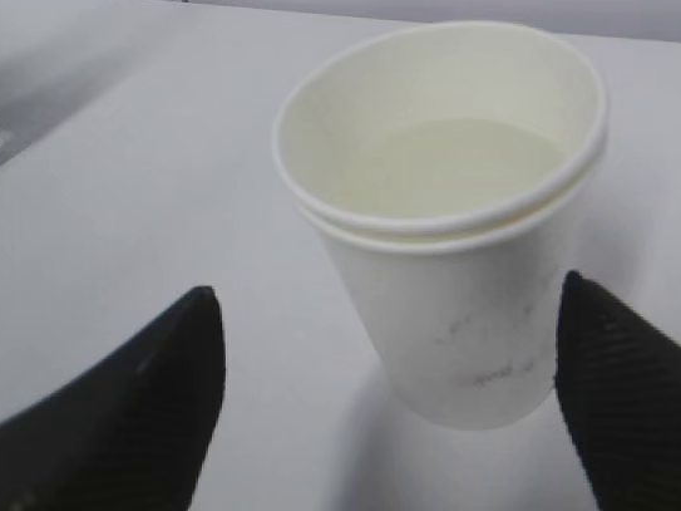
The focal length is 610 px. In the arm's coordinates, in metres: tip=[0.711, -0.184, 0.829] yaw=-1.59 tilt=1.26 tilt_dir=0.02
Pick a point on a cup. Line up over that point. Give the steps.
Cup: at (455, 288)
Spot straight below the gripper: (389, 316)
Offset right in the picture ≈ 0.014 m
Offset up in the picture ≈ 0.002 m
Picture right, in the arm's axes = (cos(yaw), sin(yaw)) = (cos(-1.59), sin(-1.59)) = (-0.019, -1.000)
Picture up, in the arm's axes = (-sin(yaw), cos(yaw)) = (1.000, -0.019)
Move = offset right × picture right + offset up × picture up = 0.014 × (-0.019, -1.000) + 0.002 × (1.000, -0.019) = (0.002, -0.014) m
Target = tip + move = (0.711, -0.184) + (0.002, -0.014) = (0.713, -0.198) m
Length of the move = √(0.002² + (-0.014)²) = 0.014 m
Already lined up (within 0.02 m)? 0.014 < 0.02, so yes
